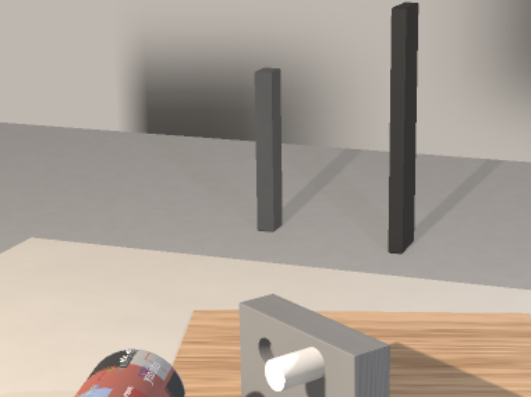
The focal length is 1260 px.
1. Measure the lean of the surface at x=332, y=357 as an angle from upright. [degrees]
0 deg.
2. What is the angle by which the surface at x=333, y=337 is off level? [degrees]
1 deg.
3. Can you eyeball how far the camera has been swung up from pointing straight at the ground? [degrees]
75 deg.
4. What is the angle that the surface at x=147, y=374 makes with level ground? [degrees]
28 deg.
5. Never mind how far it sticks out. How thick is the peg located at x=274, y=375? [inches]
1 inch.
